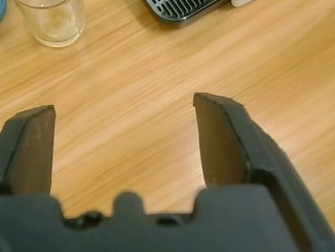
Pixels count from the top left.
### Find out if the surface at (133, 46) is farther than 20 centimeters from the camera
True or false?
True.

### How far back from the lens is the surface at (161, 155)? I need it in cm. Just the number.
33.6

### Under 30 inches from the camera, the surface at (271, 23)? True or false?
True.

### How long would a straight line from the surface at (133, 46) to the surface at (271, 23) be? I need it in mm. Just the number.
170

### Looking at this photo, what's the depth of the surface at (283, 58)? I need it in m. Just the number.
0.388

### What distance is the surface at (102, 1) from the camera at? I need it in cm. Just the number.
36.5

